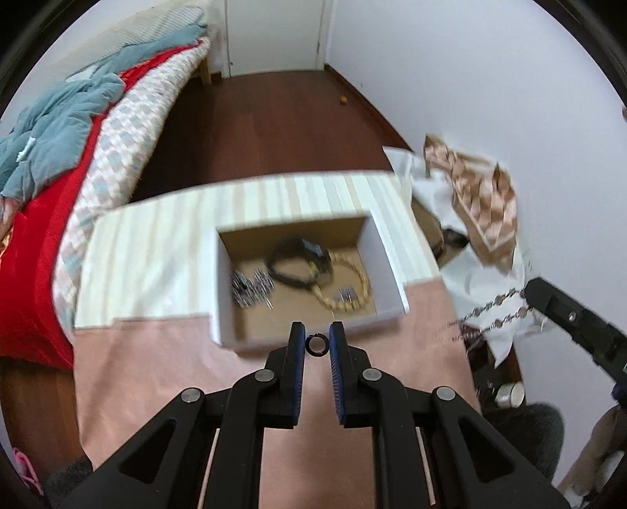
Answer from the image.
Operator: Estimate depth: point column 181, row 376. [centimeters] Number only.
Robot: 22.6
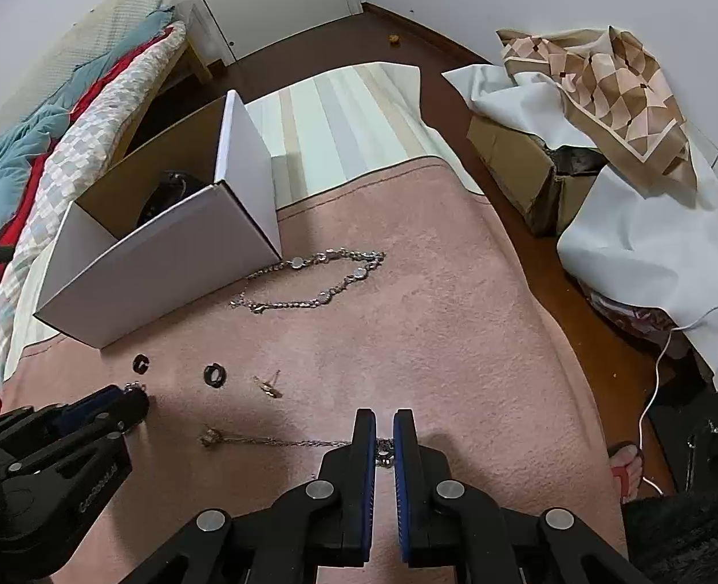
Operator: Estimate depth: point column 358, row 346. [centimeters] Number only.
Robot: 17.1
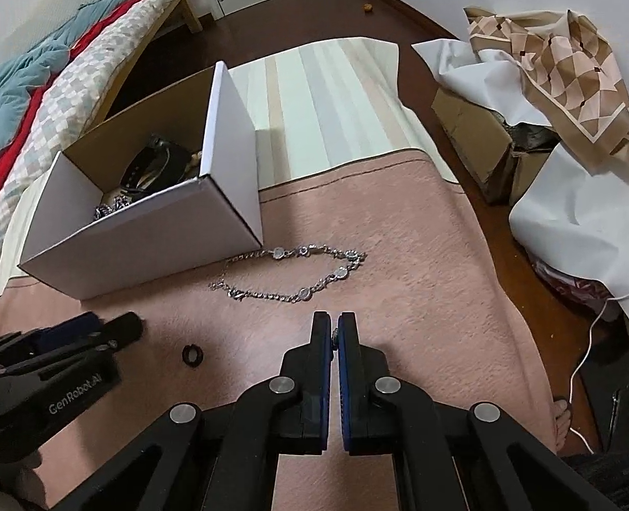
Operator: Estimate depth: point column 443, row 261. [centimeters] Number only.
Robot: 16.3
